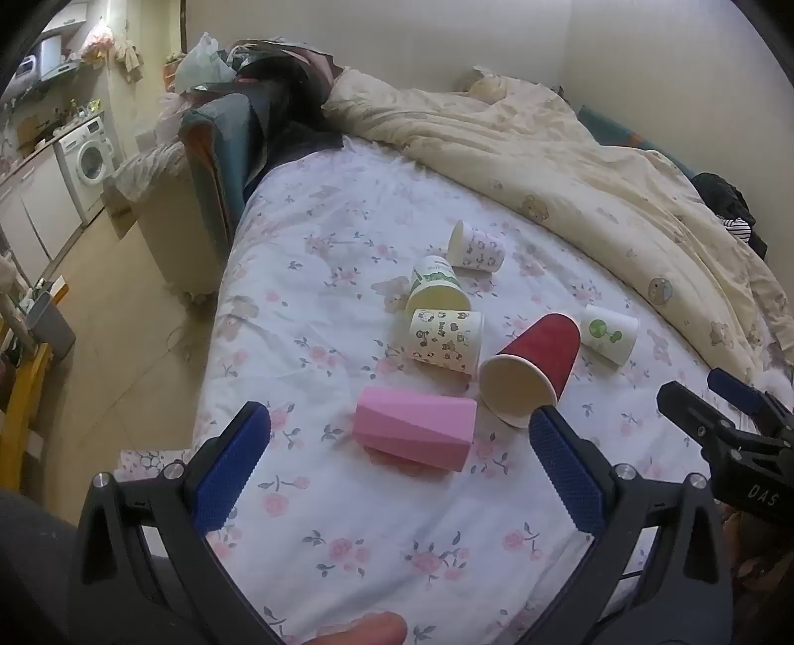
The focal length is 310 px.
To fit around the cartoon-print cup seen at (442,337), the fingers should spread 70 mm.
The distance of the flowered bed sheet seen at (354,532) from the cartoon-print cup seen at (442,337) is about 195 mm.
The cartoon-print cup seen at (442,337) lies at roughly 290 mm from the camera.
